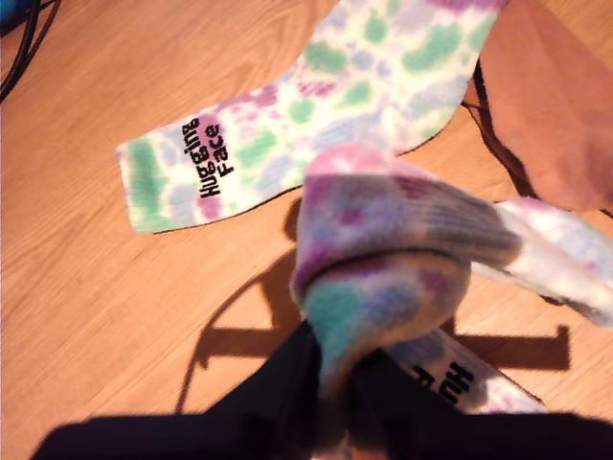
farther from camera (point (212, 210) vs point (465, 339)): point (212, 210)
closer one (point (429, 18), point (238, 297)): point (429, 18)
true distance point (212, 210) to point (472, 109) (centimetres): 16
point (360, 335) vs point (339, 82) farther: point (339, 82)
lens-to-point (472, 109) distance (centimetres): 24
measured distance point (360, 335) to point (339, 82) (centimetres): 19
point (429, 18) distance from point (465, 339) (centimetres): 16
